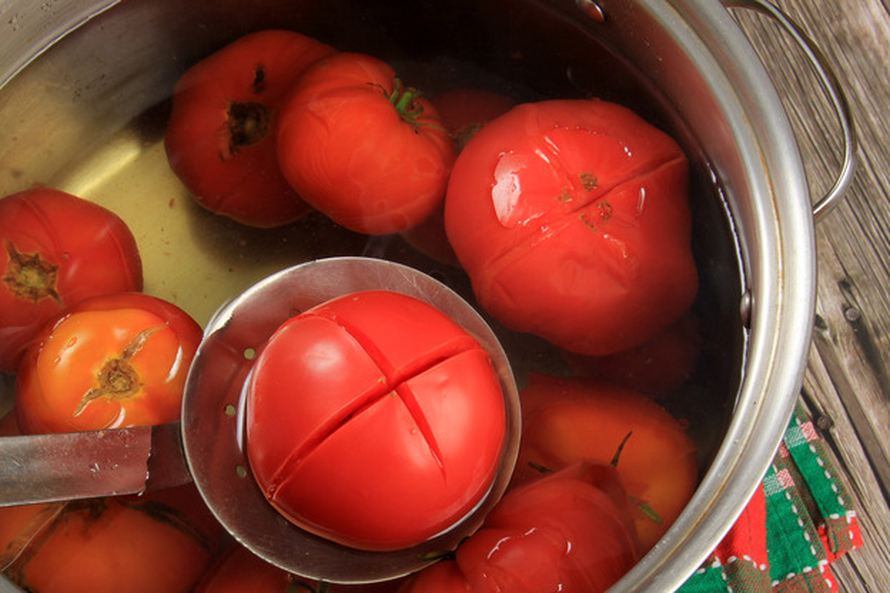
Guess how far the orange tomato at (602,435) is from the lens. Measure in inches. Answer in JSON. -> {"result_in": 16.6}
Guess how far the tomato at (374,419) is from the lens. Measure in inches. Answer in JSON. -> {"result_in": 13.3}
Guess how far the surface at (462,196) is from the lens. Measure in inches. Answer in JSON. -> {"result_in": 16.7}
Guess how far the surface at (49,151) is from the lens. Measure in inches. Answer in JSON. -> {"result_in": 18.2}
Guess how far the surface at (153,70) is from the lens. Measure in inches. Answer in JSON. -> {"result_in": 18.7}
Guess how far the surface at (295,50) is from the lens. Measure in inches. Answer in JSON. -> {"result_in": 18.2}
